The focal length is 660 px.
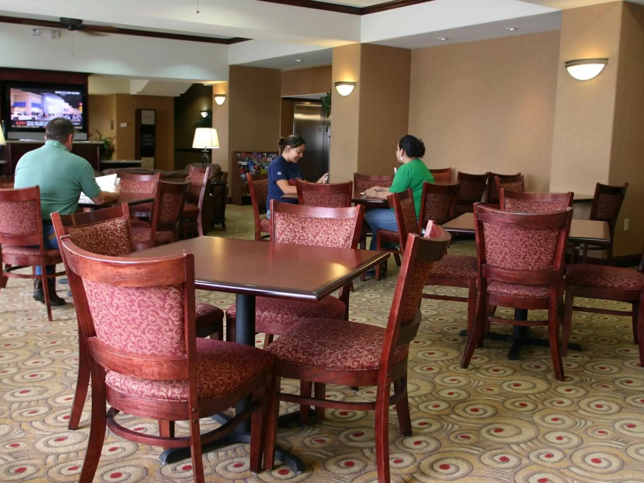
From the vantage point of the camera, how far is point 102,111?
18872 mm

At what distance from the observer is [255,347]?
2.67m

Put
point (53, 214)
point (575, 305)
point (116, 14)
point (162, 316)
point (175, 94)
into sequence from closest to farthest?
point (162, 316), point (53, 214), point (575, 305), point (116, 14), point (175, 94)

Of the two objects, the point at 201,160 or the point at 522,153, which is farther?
the point at 201,160

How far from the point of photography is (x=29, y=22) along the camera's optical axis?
11.5 metres

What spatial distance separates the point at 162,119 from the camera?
18784mm

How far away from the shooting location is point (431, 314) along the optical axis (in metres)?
5.30

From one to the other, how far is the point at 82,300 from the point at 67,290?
3.80 metres

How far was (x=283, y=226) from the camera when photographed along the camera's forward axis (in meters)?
3.73

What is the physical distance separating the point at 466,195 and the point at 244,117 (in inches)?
262

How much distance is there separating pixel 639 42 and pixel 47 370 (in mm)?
6491

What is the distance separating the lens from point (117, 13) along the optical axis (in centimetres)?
794

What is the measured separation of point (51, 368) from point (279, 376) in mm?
1878

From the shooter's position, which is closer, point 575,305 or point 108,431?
point 108,431

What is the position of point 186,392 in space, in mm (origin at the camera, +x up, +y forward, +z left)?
(-493, 2159, 442)

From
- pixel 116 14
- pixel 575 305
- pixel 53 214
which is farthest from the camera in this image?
pixel 116 14

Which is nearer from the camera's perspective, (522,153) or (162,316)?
(162,316)

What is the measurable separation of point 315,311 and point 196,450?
1.23 meters

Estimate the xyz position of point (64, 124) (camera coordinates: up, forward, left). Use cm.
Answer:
(88, 495, 193)

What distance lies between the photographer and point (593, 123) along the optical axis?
706 cm

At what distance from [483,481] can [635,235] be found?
585 centimetres

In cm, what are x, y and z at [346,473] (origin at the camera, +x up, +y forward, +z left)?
(-94, 269, -10)

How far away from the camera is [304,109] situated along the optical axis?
1676 cm
